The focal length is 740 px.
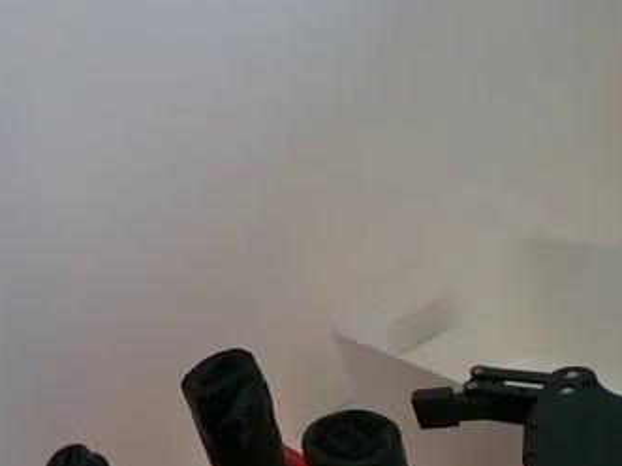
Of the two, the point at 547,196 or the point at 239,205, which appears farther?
the point at 547,196

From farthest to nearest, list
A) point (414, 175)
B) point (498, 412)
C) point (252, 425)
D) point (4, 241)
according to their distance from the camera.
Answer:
point (414, 175) > point (4, 241) > point (252, 425) > point (498, 412)

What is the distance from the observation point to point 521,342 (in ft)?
2.103

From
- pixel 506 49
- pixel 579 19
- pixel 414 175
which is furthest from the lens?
pixel 579 19

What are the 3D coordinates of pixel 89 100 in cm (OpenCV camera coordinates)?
(-15.0, -9.0, 49.5)

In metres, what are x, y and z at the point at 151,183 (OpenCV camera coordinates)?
(-0.115, -0.036, 0.528)

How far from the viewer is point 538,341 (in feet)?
2.078

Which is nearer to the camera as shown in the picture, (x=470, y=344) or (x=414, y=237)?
(x=470, y=344)

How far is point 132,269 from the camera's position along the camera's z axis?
52.4 cm

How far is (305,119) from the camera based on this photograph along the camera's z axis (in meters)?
0.601

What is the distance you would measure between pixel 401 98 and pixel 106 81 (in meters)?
0.264

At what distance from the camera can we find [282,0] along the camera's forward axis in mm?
578

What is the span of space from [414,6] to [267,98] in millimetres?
165

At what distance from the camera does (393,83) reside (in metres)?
0.650

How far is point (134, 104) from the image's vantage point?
0.515m

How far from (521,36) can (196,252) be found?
0.384 metres

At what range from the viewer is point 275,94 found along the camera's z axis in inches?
22.91

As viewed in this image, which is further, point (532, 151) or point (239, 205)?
point (532, 151)

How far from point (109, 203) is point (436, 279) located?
10.53 inches

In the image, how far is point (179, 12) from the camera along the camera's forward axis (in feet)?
1.734

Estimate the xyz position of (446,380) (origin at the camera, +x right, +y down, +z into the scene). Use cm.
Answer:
(7.7, 8.6, 43.5)

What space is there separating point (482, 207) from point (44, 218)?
0.419m

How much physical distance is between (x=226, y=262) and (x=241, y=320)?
0.163 ft
